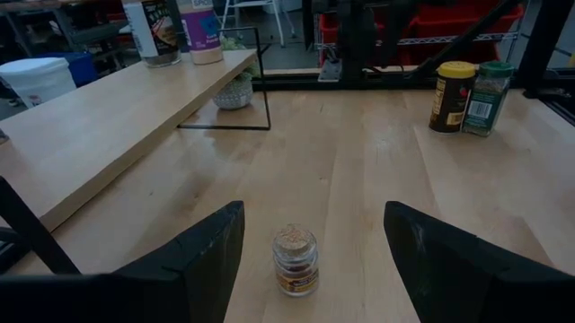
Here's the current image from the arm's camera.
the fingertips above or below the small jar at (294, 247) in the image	above
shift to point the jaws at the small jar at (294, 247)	7 mm to the left; 90 mm down
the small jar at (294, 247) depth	239 mm
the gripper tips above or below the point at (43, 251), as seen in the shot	above
